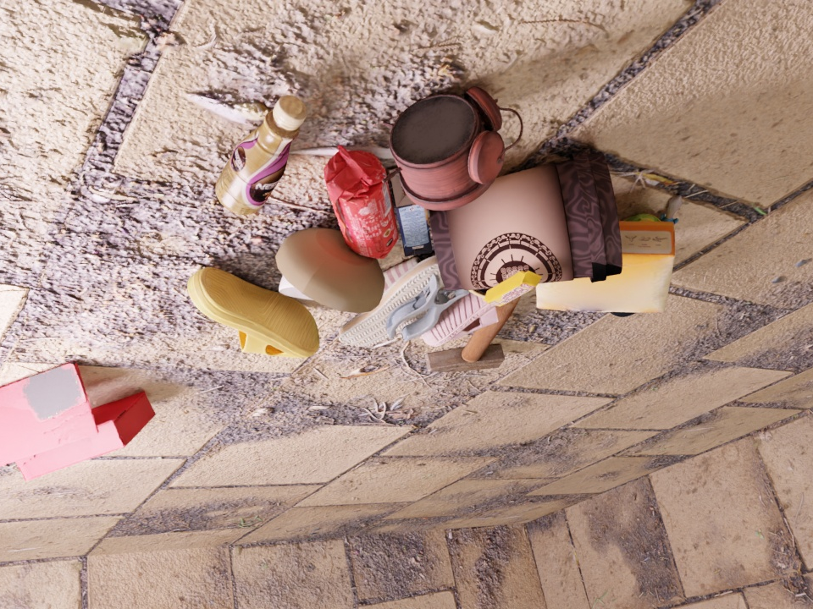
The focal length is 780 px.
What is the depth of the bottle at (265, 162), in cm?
85.6
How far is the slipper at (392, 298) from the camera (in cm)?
124.3
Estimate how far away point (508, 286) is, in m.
0.977
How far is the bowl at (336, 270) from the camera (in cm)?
102.7
